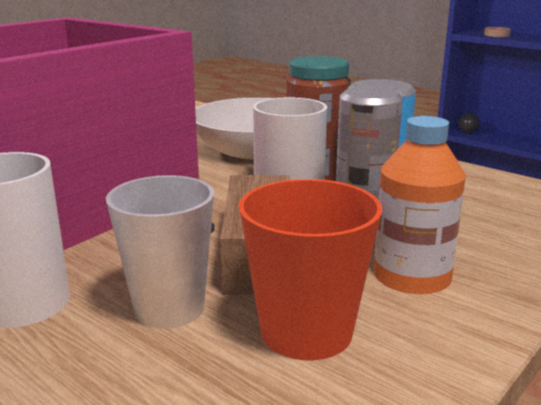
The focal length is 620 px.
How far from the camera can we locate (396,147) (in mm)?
527

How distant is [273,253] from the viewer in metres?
0.368

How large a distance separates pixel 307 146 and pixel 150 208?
19.0 cm

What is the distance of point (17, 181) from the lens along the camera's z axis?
40.4 cm

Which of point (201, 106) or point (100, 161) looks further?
point (201, 106)

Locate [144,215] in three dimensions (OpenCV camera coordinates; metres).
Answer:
(-0.080, 0.008, 0.393)

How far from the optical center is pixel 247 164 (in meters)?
0.753

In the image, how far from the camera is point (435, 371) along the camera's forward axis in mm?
394

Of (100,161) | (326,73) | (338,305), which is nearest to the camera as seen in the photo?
(338,305)

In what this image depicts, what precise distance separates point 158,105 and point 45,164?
0.176 metres

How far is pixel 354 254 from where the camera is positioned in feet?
1.214

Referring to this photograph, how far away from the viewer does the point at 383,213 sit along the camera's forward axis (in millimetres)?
476

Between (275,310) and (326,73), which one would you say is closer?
(275,310)

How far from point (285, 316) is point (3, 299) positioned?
0.199 m

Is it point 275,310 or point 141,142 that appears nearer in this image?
point 275,310

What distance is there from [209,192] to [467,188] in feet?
1.184

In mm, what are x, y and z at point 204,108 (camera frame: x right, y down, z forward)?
(-87, -126, 824)

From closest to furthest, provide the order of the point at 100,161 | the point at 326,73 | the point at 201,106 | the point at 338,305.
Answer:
the point at 338,305
the point at 100,161
the point at 326,73
the point at 201,106

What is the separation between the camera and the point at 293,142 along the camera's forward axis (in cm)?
58.5

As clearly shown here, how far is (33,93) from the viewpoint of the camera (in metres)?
0.487

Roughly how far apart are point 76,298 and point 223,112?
42.9 centimetres

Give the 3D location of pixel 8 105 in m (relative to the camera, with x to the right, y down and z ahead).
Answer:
(-0.201, -0.074, 0.474)

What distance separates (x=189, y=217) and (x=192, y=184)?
0.055 meters
